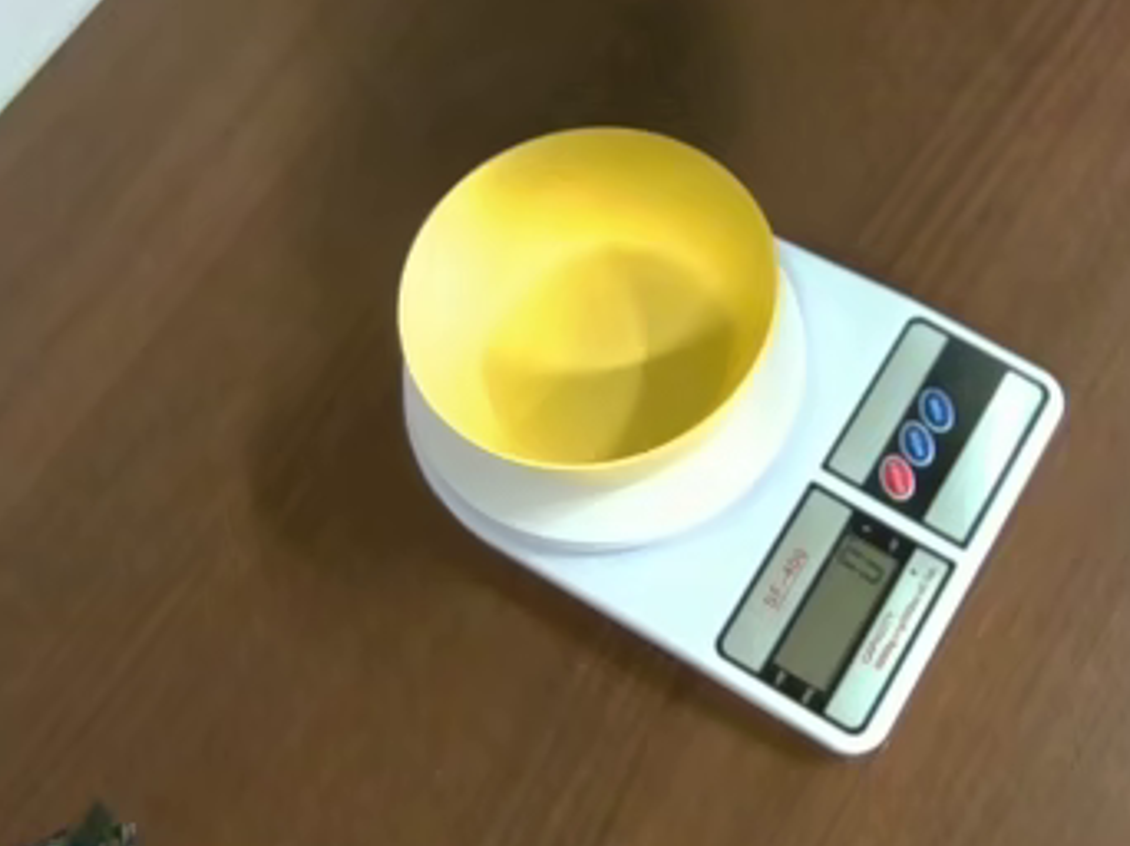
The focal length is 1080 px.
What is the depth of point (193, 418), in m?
0.432
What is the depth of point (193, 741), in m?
0.388
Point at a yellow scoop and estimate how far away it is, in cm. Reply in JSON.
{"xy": [593, 269], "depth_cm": 38.0}
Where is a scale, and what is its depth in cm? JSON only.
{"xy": [784, 556], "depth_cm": 36.1}
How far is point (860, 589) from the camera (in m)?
0.359
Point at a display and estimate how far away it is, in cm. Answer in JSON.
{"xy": [857, 573], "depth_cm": 36.0}
